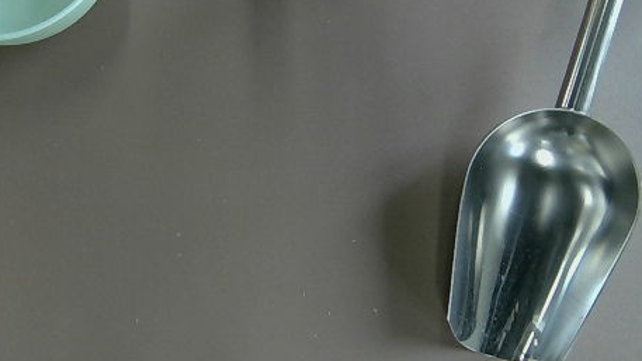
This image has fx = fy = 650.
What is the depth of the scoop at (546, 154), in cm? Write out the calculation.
Real size: about 8.6 cm
Edges: (483, 142), (637, 172)
Apparent size = sqrt((637 - 483)^2 + (172 - 142)^2) = 157 px
Distance = focal length * real size / apparent size = 650 * 8.6 / 157 = 35.6 cm
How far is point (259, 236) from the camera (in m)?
0.392
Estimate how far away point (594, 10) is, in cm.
36.8
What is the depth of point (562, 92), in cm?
37.2
